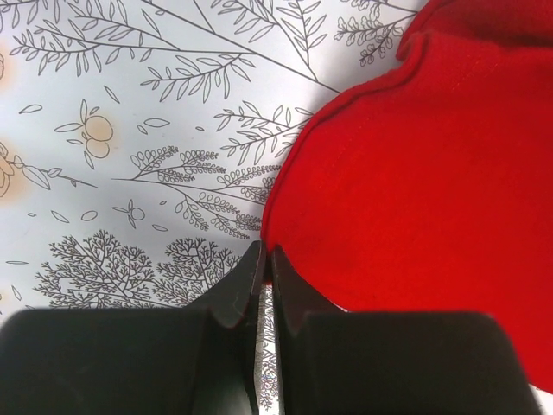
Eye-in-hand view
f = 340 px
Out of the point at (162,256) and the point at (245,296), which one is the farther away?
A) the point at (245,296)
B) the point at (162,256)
B) the point at (162,256)
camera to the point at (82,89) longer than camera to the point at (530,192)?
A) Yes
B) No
B) No
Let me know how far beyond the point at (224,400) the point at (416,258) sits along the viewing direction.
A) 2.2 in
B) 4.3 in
B) 4.3 in
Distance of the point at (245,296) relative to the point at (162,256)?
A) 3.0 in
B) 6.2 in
A) 3.0 in
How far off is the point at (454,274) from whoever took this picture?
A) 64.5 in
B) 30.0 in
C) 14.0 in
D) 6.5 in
D) 6.5 in
